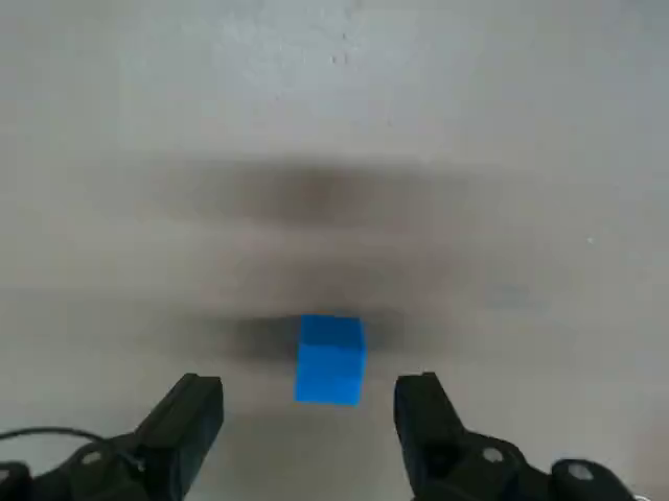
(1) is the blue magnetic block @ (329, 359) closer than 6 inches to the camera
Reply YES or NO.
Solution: NO
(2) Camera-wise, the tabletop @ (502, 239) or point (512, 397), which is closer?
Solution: the tabletop @ (502, 239)
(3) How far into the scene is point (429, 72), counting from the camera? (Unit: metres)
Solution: ~0.201 metres
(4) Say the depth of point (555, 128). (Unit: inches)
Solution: ~8.4 inches
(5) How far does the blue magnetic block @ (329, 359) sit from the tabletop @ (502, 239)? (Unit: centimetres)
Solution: ~11.9 centimetres
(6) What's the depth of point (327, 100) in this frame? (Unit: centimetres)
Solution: ~20.3 centimetres
